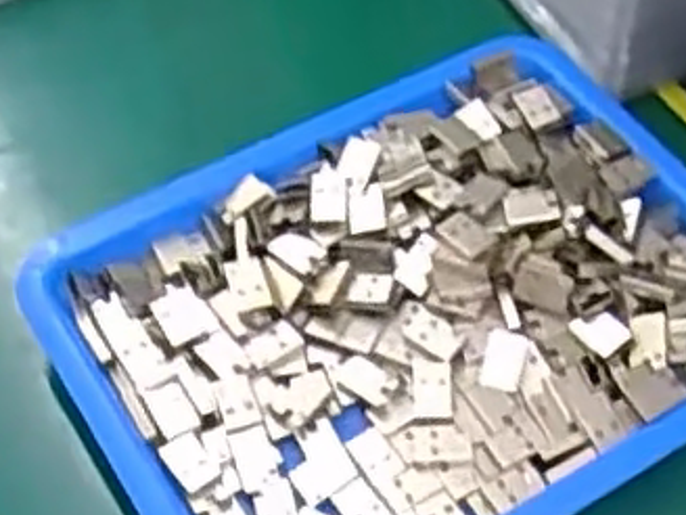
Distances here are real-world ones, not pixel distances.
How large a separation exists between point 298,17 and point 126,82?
80 mm

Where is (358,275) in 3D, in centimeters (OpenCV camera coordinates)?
(0.5, 0.6, 40.7)

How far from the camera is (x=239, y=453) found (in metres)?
0.375

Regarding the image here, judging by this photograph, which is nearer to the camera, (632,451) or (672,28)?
(632,451)

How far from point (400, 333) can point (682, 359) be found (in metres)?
0.090

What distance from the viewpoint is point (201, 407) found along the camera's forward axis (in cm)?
38.2

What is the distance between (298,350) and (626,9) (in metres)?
0.171

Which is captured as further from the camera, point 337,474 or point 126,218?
point 126,218

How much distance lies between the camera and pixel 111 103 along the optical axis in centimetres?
51.4

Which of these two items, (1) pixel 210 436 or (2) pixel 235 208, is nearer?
(1) pixel 210 436

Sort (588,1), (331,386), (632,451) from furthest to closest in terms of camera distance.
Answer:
(588,1)
(331,386)
(632,451)

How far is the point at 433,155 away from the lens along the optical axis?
427 millimetres

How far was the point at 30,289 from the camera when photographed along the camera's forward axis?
400 millimetres

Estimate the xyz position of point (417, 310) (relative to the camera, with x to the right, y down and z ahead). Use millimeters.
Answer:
(24, 17, 400)

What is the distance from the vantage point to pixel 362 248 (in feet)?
1.343

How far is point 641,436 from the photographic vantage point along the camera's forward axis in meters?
0.357

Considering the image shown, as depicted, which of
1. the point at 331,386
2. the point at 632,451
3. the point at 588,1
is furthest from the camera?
the point at 588,1

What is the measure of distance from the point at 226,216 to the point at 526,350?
0.112m

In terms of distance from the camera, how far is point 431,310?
1.313 feet

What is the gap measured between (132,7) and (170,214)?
0.148m

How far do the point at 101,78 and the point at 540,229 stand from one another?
21.2 centimetres

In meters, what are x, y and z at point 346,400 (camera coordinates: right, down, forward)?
(0.001, 0.046, 0.392)

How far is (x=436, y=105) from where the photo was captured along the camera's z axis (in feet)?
1.482
